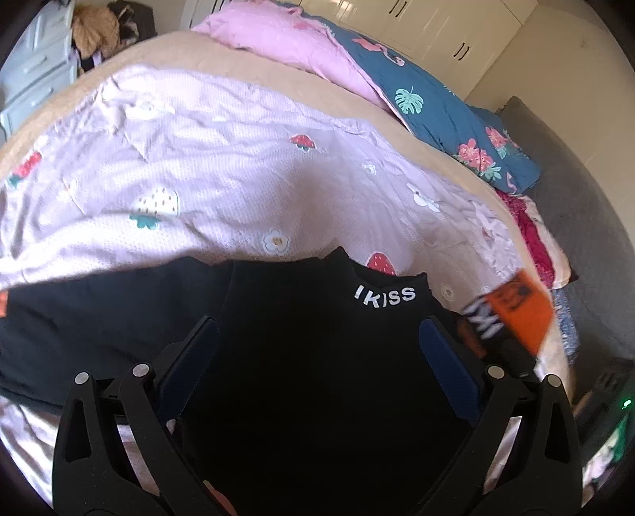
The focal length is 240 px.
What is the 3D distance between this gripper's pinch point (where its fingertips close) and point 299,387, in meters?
0.112

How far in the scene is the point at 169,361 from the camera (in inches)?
2.80

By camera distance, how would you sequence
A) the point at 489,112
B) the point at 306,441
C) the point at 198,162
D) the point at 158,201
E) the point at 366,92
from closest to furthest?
the point at 306,441, the point at 158,201, the point at 198,162, the point at 366,92, the point at 489,112

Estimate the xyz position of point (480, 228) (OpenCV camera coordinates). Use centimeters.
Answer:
(45.1, -6.8, 56.5)

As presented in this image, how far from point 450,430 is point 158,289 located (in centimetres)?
36.8

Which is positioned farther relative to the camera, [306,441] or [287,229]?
[287,229]

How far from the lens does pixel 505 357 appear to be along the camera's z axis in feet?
0.490

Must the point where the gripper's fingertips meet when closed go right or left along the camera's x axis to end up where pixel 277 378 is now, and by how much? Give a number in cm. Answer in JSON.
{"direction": "left", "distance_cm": 3.5}

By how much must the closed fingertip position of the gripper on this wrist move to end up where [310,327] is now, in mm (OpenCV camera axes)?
(-7, 40, 108)

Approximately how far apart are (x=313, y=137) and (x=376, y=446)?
0.487 metres

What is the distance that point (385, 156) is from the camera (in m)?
0.504

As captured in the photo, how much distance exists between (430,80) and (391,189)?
26.70 inches

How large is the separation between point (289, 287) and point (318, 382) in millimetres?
102

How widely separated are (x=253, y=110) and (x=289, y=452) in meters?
0.501

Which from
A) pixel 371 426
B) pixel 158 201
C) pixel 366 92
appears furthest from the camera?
pixel 366 92

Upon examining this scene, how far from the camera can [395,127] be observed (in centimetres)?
74.0

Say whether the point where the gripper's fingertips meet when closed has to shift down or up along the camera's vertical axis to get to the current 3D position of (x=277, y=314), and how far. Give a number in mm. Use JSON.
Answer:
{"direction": "down", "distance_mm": 25}

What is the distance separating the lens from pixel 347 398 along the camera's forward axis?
0.209m

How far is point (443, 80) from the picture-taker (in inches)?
73.51

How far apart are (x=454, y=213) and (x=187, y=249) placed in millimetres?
547

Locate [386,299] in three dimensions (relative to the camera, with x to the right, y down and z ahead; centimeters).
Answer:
(8.8, 6.0, 29.8)

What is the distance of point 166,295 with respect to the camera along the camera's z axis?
7.29 inches

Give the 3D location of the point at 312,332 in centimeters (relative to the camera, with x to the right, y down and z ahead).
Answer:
(-0.4, 8.0, 23.6)

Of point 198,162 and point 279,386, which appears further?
point 198,162

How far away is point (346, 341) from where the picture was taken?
0.246 metres

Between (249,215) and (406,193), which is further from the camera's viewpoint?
(406,193)

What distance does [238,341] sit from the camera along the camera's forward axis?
19.7cm
